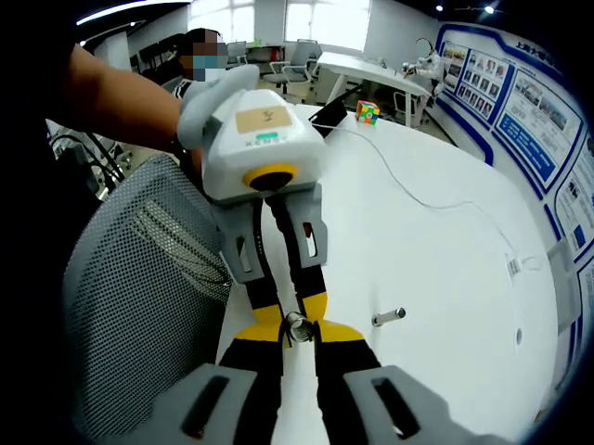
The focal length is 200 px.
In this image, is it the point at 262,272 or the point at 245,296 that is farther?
the point at 245,296

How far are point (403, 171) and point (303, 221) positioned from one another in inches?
13.82

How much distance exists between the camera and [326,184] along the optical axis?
33.6 cm

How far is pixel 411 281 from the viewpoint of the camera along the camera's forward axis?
24.2 centimetres

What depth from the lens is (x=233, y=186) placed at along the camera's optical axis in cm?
9.6

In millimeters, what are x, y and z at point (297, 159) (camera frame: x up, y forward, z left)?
(31, 86, 1)

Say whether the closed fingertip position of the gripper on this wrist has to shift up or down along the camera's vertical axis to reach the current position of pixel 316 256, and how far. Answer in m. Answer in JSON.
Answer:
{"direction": "up", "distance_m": 0.041}

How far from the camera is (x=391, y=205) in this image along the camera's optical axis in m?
0.32

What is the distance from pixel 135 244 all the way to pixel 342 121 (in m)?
0.56

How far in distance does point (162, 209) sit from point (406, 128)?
2.330ft

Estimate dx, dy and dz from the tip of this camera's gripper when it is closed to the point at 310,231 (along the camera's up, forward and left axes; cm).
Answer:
(6.0, 2.4, -0.4)

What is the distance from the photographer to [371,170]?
37.2 cm

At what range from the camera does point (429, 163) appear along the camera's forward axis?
0.42 meters

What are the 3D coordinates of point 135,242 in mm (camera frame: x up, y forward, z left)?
(-13, 134, 154)

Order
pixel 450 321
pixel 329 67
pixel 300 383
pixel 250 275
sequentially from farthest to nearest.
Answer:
pixel 329 67 > pixel 450 321 > pixel 300 383 > pixel 250 275

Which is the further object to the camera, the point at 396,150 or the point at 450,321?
the point at 396,150

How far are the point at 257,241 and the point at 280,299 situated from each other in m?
0.11

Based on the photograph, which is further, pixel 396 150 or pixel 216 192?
pixel 396 150

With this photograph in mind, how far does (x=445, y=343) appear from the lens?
0.19 m

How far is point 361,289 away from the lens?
0.23 meters

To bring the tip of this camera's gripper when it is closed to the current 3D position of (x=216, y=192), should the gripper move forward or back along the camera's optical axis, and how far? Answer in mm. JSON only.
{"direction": "back", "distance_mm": 26}

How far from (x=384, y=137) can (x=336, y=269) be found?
1.377 ft

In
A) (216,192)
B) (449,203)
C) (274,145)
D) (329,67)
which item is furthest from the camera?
(329,67)

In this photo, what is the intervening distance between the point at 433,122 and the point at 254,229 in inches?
162.42

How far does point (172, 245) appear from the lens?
174 millimetres

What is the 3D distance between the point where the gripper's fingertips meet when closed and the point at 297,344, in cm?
9.7

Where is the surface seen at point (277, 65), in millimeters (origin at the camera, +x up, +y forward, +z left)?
(2219, 1958, 306)
